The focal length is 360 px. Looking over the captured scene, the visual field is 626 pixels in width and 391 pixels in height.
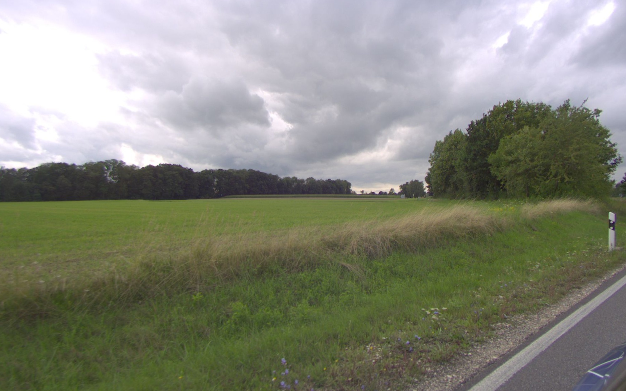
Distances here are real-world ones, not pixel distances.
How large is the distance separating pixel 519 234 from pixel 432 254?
5.18 meters

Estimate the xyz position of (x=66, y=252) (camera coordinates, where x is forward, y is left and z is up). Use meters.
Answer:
(8.05, 5.57, -1.24)

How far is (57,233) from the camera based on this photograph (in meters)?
12.8

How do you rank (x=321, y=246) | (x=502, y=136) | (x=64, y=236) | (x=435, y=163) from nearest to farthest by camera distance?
(x=321, y=246) < (x=64, y=236) < (x=502, y=136) < (x=435, y=163)

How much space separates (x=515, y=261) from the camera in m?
8.55

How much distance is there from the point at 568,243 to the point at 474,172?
122ft

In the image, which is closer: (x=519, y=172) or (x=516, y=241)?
(x=516, y=241)

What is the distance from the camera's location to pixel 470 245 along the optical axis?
9718 mm

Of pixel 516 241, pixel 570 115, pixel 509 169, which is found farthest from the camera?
pixel 509 169

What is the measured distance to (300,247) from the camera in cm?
696

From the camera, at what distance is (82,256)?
294 inches

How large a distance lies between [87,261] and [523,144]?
34729 mm

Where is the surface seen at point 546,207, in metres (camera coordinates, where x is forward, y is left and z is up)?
(16.41, -10.81, -0.56)

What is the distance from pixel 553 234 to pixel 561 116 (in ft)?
60.7

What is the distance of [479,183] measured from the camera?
46.5 meters

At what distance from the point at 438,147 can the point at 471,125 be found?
30438mm

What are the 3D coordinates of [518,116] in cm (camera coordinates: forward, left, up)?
(3652, -2111, 785)

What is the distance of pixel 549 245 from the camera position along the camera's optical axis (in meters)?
11.5

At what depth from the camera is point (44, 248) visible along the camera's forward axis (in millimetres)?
8900

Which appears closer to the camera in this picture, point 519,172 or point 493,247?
point 493,247

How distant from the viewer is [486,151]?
133ft

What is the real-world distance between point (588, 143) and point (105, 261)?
32.0 m

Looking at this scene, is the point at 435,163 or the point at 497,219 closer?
the point at 497,219
